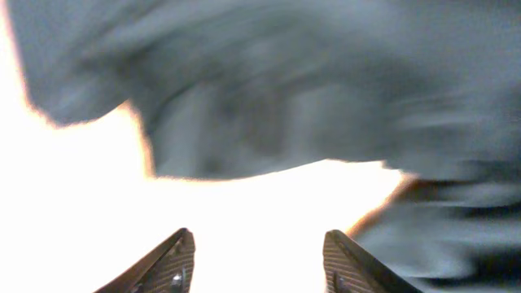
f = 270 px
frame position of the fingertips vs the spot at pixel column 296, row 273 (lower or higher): higher
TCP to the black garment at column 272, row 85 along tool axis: 0.076 metres
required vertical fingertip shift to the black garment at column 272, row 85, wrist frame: up 0.041 metres
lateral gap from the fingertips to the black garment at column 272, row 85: right 0.007 metres
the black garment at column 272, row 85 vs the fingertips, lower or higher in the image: higher
